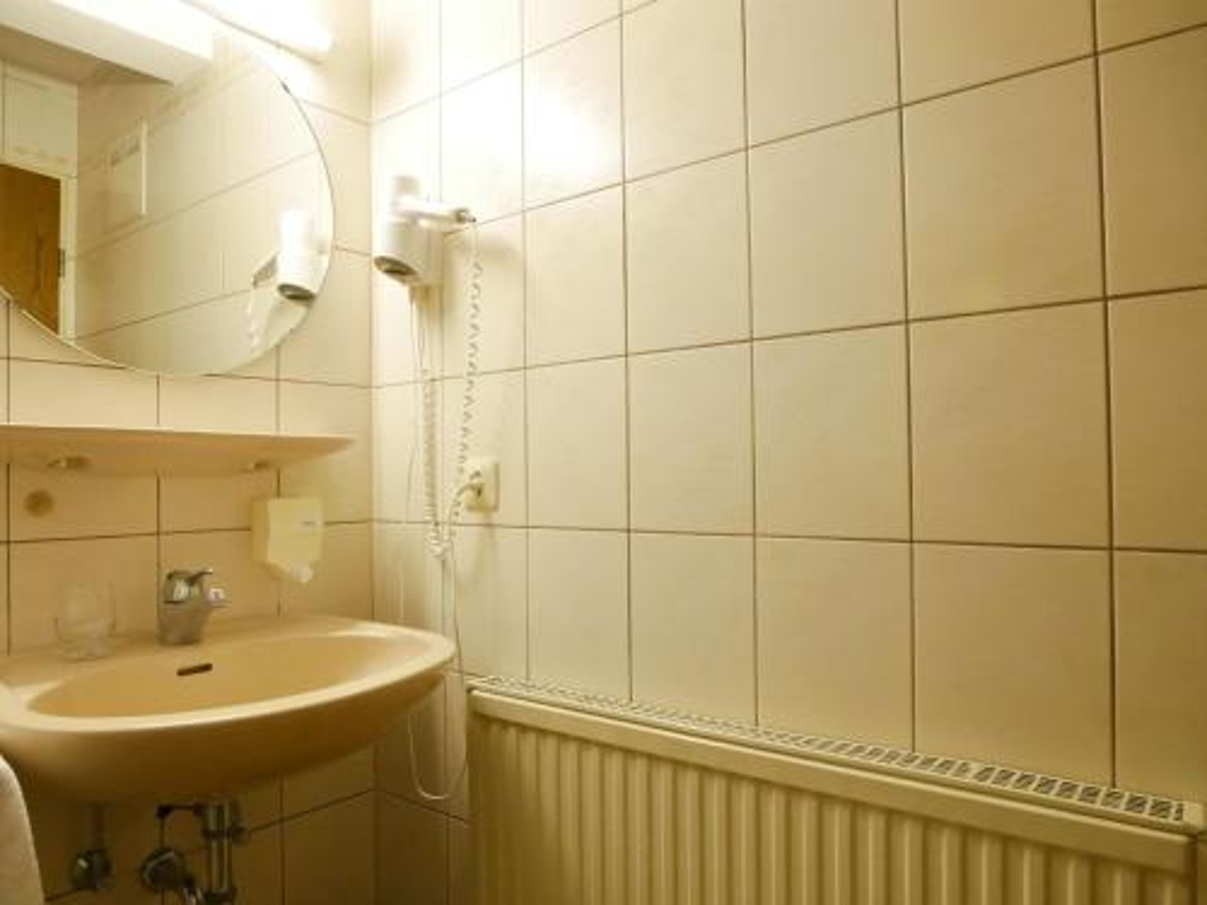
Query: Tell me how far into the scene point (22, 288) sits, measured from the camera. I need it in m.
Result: 1.162 meters
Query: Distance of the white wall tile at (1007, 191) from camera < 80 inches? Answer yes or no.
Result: yes
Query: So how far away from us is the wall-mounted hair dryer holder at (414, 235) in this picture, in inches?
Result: 52.9 inches
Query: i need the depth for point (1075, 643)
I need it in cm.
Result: 91.5 centimeters
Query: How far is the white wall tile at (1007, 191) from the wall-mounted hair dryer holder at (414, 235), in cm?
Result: 79.7 centimeters
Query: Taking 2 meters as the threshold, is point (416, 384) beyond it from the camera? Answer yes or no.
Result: no
